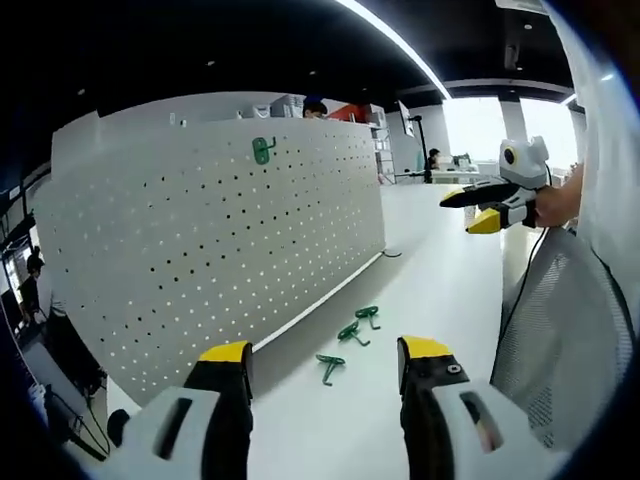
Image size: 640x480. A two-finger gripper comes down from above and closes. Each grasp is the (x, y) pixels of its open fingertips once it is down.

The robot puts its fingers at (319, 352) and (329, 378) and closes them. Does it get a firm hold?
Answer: Yes

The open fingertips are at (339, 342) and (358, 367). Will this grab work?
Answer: No

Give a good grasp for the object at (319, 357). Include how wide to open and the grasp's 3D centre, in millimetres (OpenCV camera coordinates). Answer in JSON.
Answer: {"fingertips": [[325, 350], [337, 377]], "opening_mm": 59, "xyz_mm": [12, 176, 280]}

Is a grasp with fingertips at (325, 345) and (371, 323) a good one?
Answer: Yes

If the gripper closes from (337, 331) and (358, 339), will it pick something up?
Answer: Yes

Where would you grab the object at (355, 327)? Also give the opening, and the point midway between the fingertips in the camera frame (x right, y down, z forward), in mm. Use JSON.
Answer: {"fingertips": [[340, 327], [359, 341]], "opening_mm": 51, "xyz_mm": [44, 151, 331]}

